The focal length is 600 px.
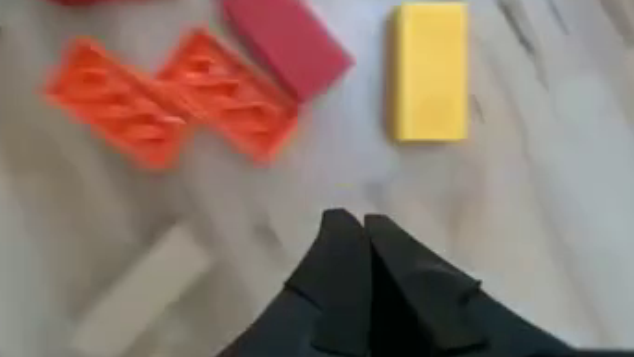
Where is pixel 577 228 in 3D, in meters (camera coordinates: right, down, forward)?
(0.128, 0.024, 0.299)

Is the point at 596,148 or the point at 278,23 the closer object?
the point at 278,23

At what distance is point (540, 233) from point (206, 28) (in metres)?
0.192

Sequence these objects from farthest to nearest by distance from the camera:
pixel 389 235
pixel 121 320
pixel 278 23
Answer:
pixel 121 320
pixel 278 23
pixel 389 235

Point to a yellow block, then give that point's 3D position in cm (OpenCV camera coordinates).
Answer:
(426,71), at (4.8, -4.7, 26.2)

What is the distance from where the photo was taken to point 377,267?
86 mm

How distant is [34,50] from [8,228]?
0.087 meters

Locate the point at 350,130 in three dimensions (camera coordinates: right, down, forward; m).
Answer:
(0.016, -0.024, 0.293)

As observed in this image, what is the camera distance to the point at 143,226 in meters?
0.294

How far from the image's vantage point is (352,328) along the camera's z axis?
0.068 meters

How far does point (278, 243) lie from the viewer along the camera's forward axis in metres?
0.296

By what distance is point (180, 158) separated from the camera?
0.958 ft

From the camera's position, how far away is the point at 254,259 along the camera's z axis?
0.974 ft

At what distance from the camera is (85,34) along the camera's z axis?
28.7cm

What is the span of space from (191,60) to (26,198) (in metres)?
0.109

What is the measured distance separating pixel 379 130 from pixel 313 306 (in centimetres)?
22.7

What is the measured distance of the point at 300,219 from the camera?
0.971 feet
